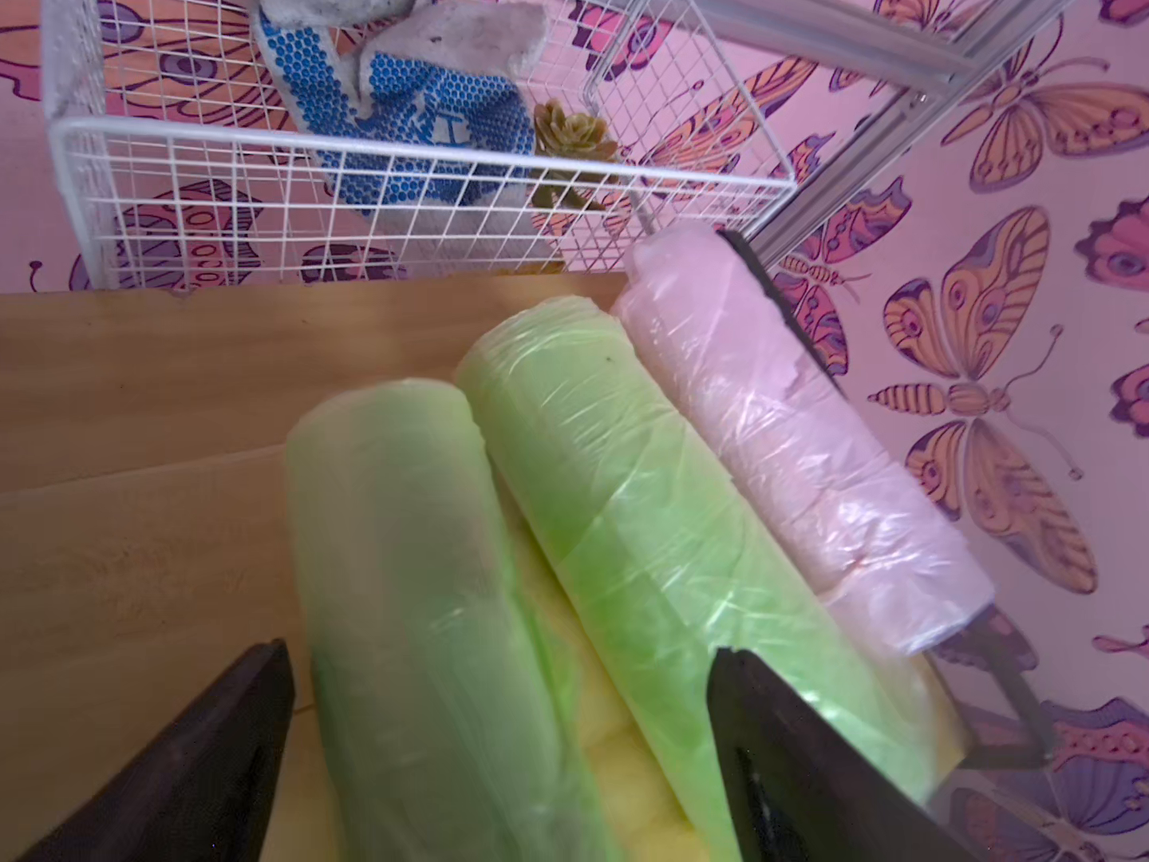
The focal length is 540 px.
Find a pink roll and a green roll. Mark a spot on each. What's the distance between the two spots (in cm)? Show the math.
Pink roll: pixel (877, 551), depth ≈ 15.0 cm
Green roll: pixel (681, 580), depth ≈ 12.0 cm
Offset in the image plane ≈ 6.5 cm
Depth offset = 15.0 - 12.0 = 3.0 cm
Distance = √(offset in the image plane² + depth offset²) = √(6.5² + 3.0²) = 7.2 cm
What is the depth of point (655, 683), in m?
0.122
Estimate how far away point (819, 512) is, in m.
0.156
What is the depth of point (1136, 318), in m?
0.443
